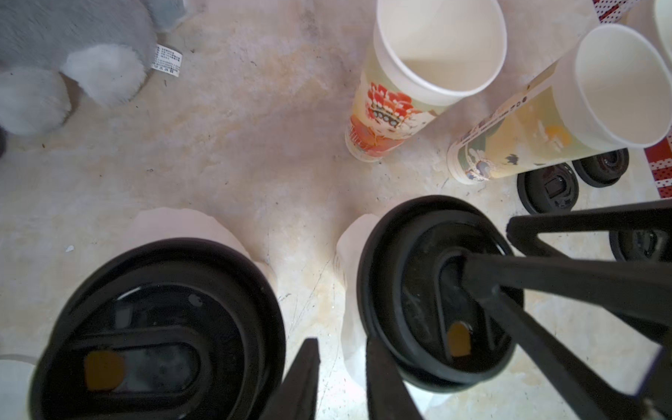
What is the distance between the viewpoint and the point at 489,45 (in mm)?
167

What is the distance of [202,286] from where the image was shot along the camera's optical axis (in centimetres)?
9.6

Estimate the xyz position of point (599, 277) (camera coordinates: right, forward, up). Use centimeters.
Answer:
(8.2, 7.6, -2.0)

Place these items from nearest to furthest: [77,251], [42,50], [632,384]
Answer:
[42,50], [77,251], [632,384]

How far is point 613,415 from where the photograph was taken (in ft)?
0.26

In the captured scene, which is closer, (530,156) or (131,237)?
(131,237)

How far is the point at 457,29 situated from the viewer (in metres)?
0.18

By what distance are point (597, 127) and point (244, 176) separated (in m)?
0.31

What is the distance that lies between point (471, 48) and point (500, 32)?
0.80 inches

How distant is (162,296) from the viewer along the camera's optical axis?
9.5cm

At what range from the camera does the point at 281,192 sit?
0.29 metres

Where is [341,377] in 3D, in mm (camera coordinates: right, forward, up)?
(6, 277, -173)

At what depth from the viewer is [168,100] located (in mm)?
283

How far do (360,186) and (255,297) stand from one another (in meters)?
0.22

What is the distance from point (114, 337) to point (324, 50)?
33.9cm

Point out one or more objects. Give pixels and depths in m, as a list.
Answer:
- black lid [405,259]: 0.109 m

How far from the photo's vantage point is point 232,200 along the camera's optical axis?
28.2 centimetres

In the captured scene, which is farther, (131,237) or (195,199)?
(195,199)
